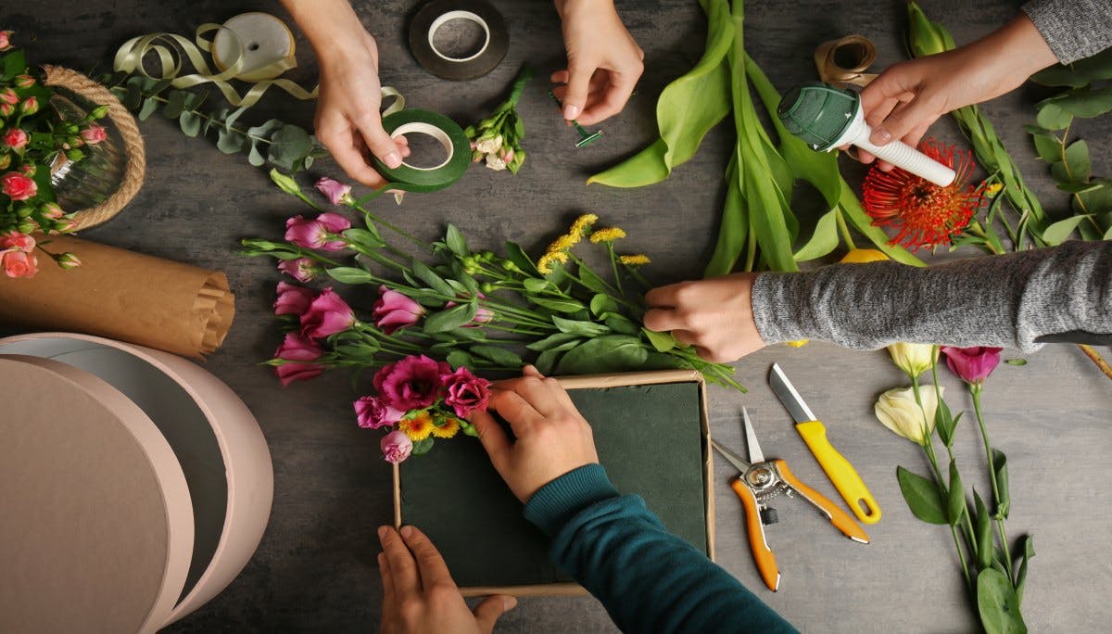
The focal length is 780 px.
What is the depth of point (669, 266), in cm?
81.4
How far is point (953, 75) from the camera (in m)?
0.703
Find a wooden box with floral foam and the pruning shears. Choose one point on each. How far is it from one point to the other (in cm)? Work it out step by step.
Wooden box with floral foam: at (627, 451), depth ≈ 74.2 cm
Pruning shears: at (768, 488), depth ≈ 78.2 cm
Offset across the image ≈ 15.1 cm
Depth offset = 78.2 - 74.2 = 4.0 cm
Straight-line distance = sqrt(offset across the image^2 + depth offset^2) = sqrt(15.1^2 + 4.0^2) = 15.6 cm
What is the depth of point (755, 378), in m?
0.806
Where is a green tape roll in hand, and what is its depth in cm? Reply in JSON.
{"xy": [437, 133], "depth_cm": 76.6}
